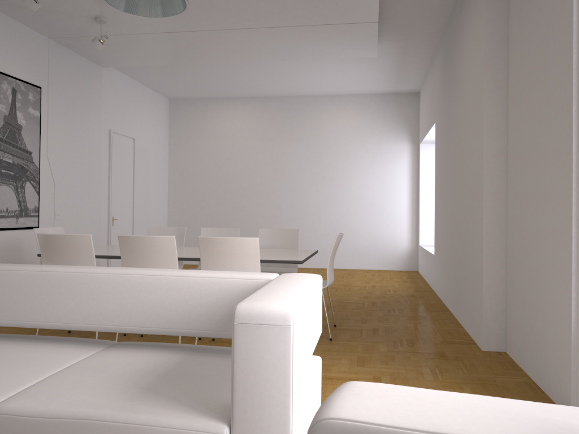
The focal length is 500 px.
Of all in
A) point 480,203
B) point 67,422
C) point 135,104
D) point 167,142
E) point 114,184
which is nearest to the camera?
point 67,422

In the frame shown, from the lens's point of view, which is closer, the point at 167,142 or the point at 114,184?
the point at 114,184

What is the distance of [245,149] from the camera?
1039 cm

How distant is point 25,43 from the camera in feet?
19.7

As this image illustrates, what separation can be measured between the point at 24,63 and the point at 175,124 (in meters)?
4.71

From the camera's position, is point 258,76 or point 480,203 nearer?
point 480,203

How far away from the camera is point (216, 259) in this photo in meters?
3.84

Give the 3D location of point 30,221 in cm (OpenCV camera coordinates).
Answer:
(-315, 19, 610)

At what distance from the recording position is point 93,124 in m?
7.48

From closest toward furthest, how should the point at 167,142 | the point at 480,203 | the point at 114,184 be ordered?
the point at 480,203 < the point at 114,184 < the point at 167,142

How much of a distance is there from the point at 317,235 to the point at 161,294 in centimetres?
809

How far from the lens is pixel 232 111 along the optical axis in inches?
411

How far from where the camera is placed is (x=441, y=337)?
4.53 meters

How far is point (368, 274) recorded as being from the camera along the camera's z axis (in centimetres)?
909

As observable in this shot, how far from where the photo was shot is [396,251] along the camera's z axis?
32.4 feet

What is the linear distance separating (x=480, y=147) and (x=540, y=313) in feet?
5.08

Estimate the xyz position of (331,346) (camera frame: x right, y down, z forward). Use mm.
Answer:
(353, 1172, 4205)

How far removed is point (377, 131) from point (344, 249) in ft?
8.01

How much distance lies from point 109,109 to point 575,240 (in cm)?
740

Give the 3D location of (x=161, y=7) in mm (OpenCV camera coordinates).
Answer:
(-745, -1161, 2917)

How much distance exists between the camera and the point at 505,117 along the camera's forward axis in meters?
4.11

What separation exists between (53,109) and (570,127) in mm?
6040

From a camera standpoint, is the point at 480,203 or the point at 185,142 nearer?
the point at 480,203
